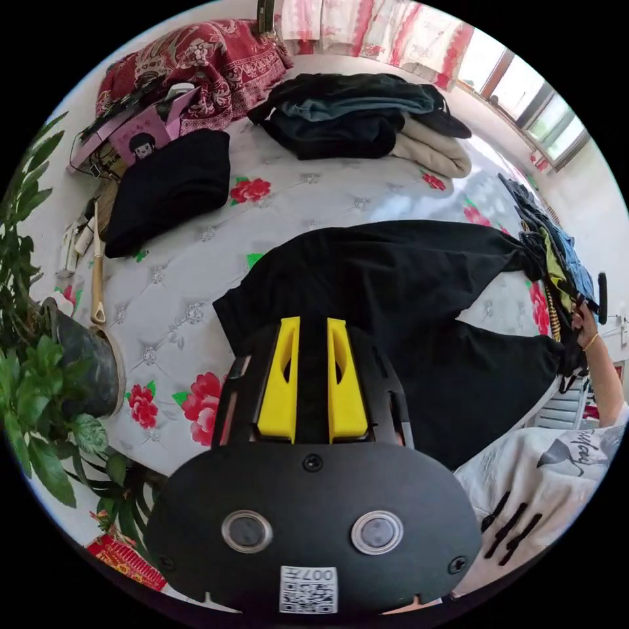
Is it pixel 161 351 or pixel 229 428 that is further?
pixel 161 351

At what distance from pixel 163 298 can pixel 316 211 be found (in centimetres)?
27.0

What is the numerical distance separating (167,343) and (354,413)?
26.5 cm

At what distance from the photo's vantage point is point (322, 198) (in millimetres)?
268

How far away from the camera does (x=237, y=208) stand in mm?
252

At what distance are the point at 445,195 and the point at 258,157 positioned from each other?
1.403ft

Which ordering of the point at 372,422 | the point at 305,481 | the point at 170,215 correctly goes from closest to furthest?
1. the point at 305,481
2. the point at 372,422
3. the point at 170,215

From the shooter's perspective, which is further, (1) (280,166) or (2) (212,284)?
(1) (280,166)

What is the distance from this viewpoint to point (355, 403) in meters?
0.070

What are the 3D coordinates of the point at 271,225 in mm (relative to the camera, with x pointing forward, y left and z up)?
(249, 67, 139)

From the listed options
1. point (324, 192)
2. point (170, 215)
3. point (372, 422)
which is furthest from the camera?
point (324, 192)

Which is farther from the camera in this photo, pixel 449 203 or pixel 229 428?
pixel 449 203

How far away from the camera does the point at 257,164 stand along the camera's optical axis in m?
0.276

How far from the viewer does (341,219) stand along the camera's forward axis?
10.32 inches

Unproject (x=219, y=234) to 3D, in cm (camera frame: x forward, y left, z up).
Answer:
(24.0, 14.8, 12.8)

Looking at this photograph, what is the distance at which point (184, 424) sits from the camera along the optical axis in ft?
0.616

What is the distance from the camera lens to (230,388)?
0.241ft

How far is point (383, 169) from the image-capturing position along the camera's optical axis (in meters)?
0.305

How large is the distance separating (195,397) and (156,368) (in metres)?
0.077

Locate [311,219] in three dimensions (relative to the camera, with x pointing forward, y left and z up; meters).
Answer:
(0.257, 0.007, 0.153)

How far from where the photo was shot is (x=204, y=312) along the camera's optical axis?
219mm

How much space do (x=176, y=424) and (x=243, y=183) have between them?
40.2 cm

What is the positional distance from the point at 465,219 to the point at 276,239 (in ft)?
1.383
